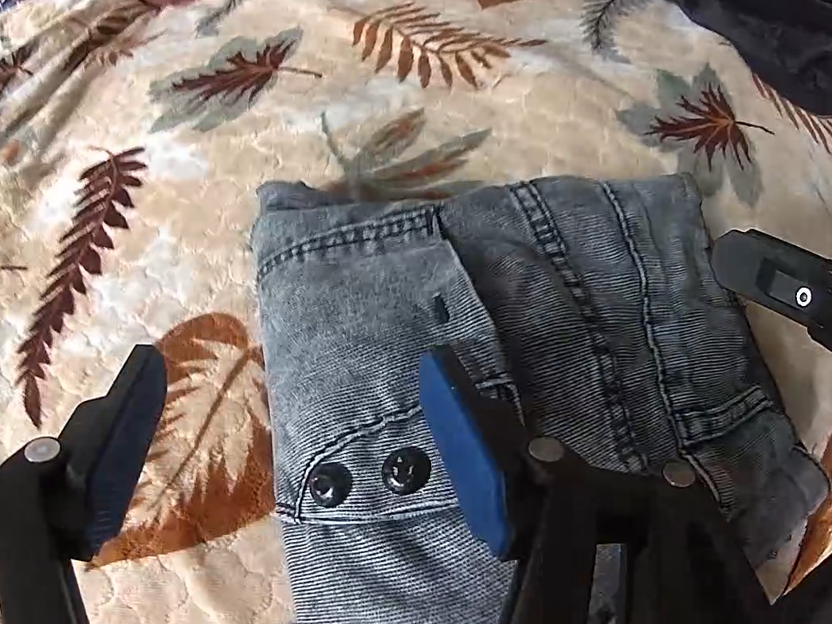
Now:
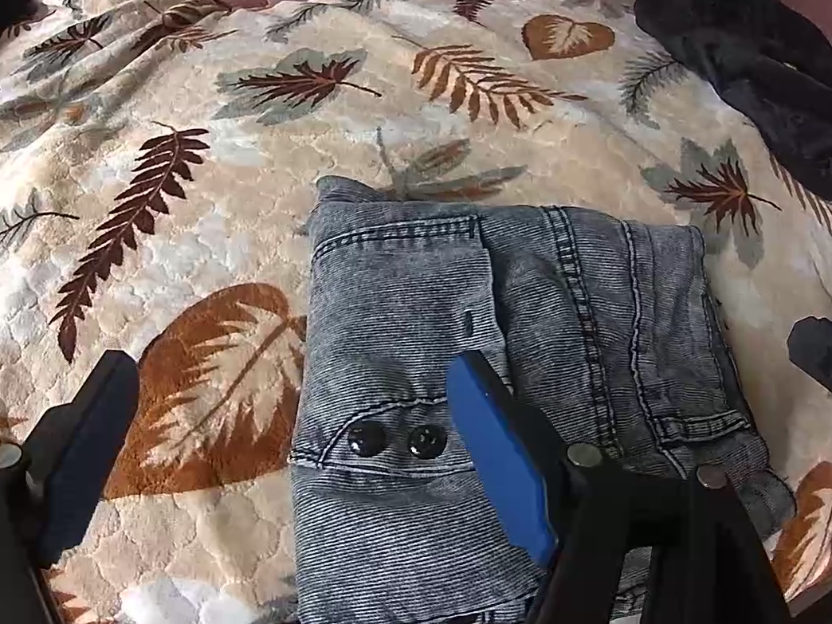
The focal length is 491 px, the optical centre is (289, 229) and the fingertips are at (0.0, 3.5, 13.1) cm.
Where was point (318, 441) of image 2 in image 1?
[288, 492]
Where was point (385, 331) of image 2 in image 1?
[338, 348]
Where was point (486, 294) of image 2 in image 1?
[459, 289]
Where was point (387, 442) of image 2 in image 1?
[351, 486]
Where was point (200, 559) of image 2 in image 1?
[196, 618]
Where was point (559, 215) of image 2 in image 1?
[529, 192]
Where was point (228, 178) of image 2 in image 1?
[170, 198]
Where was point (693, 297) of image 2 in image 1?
[699, 251]
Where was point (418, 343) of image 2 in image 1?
[380, 350]
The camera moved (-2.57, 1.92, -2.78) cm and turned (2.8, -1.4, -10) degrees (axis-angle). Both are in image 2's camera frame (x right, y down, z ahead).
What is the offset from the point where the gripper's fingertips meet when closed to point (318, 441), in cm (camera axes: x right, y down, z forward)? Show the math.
Match in image 1: (288, 492)
Lens distortion: too large to triangulate
Depth by eye: about 17.8 cm
Right of the camera: about 1.1 cm
Down from the camera: about 8.2 cm
Offset = (right, down, depth) - fingertips = (1.1, 8.2, 17.8) - (0.0, 3.5, 13.1) = (1.1, 4.7, 4.7) cm
Would the fingertips close on that exact spot? no
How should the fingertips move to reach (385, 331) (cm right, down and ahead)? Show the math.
Match in image 1: (338, 348)
Lens distortion: small
With the camera's turn undone = (338, 348) rotated by (-2.8, 1.4, 10) degrees = (327, 382)
Parallax in x = 327 - 385 = -58 px
Pixels from centre = 327 - 289 = 38 px
Depth = (focal length * move right - pixels from centre * move ahead) / parallax = (491 * (-2.57) - 38 * (-2.78)) / (-58) = (-1261.87 - (-105.64)) / (-58) = -1156.23 / (-58) = 19.9 cm
Right of the camera: about 4.0 cm
Down from the camera: about 4.2 cm
Offset = (right, down, depth) - fingertips = (4.0, 4.2, 19.9) - (0.0, 3.5, 13.1) = (4.0, 0.7, 6.8) cm
Would the fingertips close on that exact spot? no
